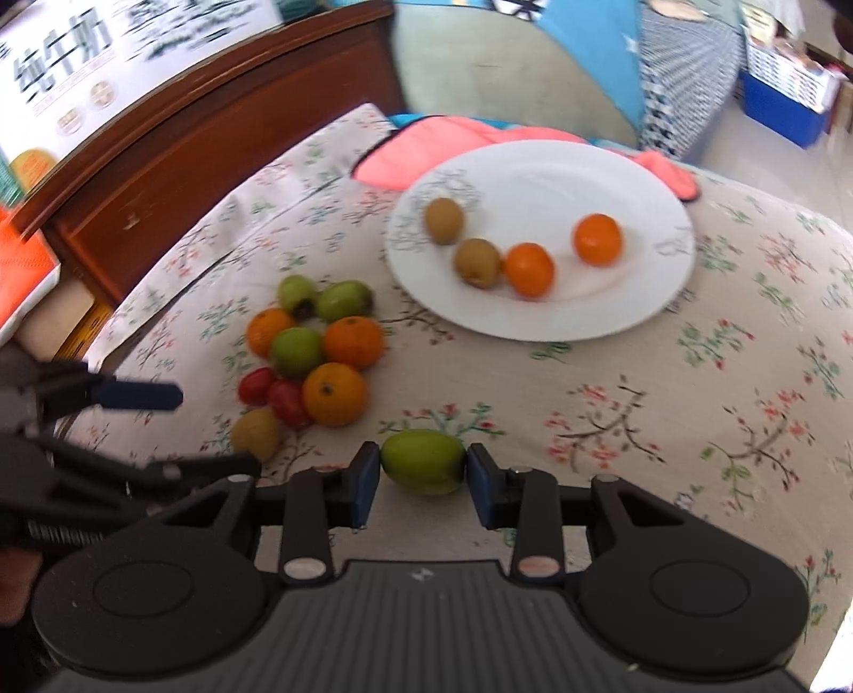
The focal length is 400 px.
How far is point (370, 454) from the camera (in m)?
0.12
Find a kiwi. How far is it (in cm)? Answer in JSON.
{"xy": [478, 263], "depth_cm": 21.2}
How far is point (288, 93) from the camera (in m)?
0.35
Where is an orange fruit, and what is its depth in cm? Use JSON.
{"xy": [336, 388], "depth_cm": 18.4}
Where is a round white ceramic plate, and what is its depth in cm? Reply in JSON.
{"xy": [516, 191], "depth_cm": 27.2}
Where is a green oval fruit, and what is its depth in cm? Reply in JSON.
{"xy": [425, 460], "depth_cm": 13.1}
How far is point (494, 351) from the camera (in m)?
0.20
